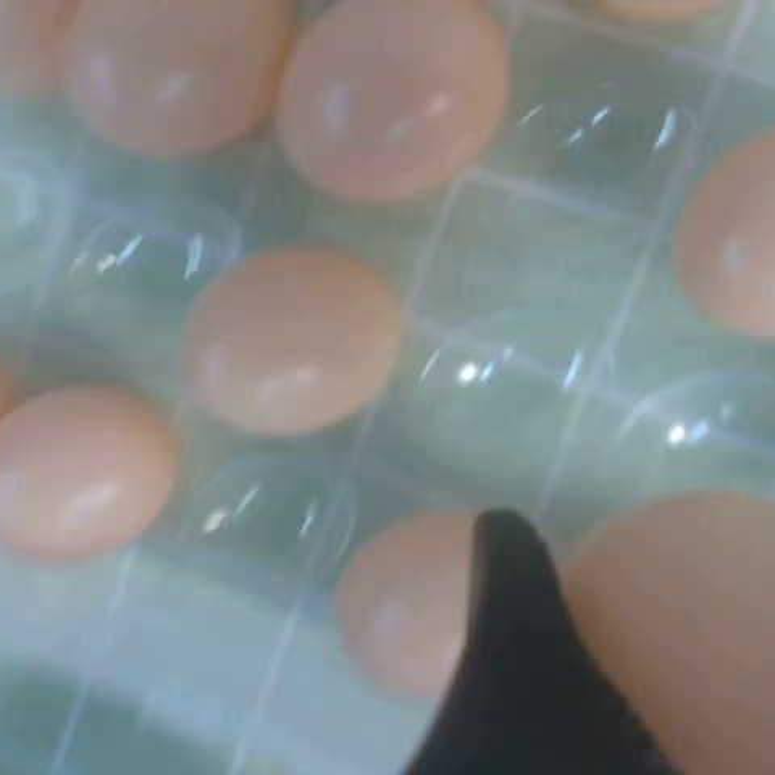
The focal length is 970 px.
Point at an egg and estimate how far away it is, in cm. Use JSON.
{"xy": [75, 475], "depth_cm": 22.5}
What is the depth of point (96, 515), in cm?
22.6
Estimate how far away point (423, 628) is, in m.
0.209
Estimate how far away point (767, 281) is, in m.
0.183
